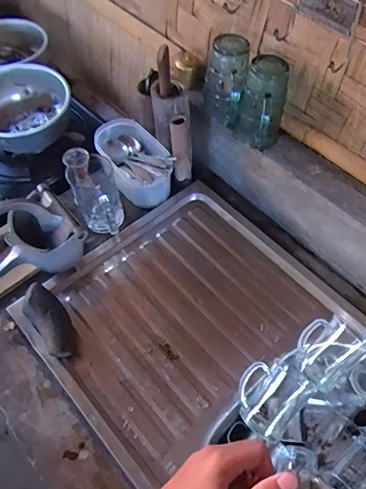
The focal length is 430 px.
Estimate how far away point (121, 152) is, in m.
0.748
